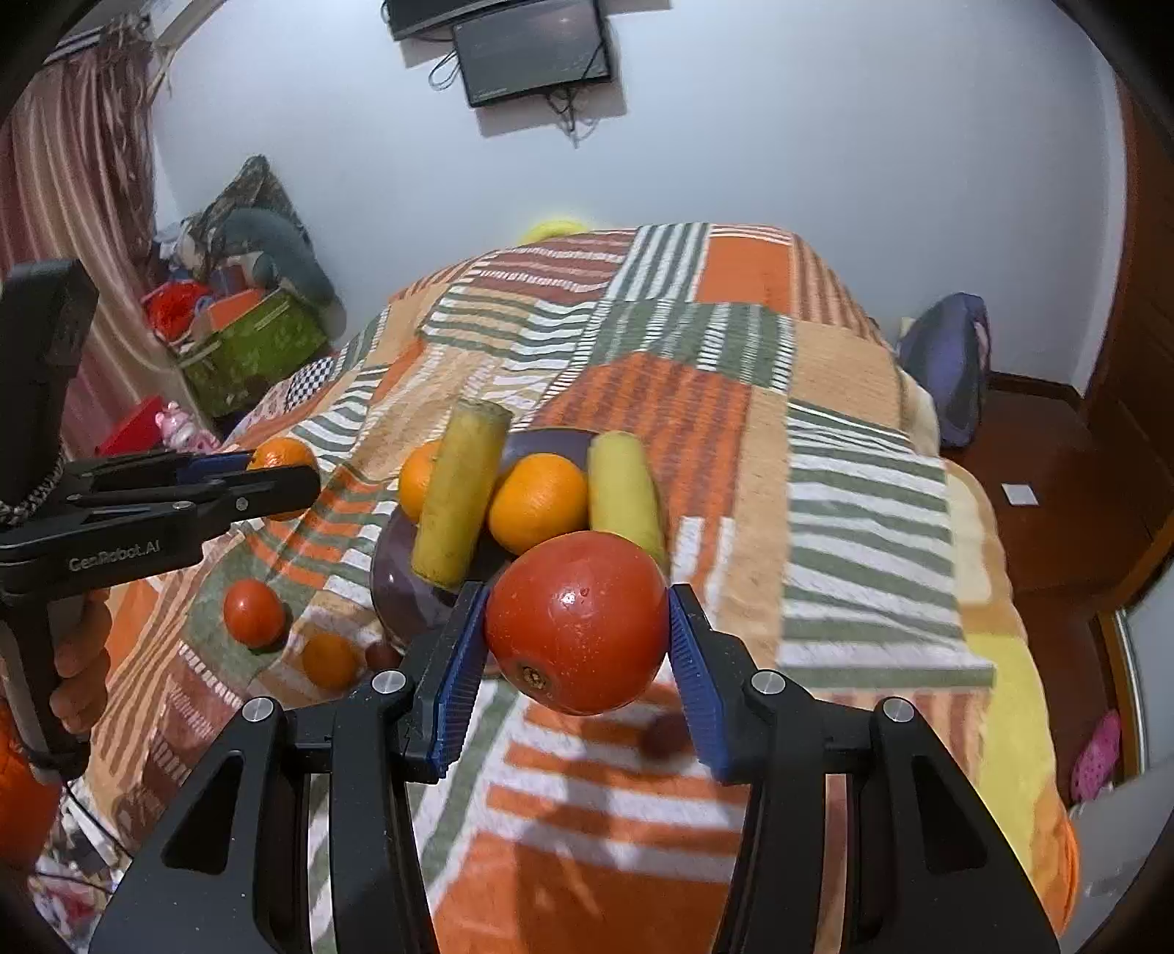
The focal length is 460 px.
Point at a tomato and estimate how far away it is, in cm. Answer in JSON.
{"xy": [577, 621], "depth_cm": 9.2}
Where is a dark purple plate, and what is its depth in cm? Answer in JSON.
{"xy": [409, 604], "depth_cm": 26.4}
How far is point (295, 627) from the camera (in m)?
0.269
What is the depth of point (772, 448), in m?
0.294
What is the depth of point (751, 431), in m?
0.334
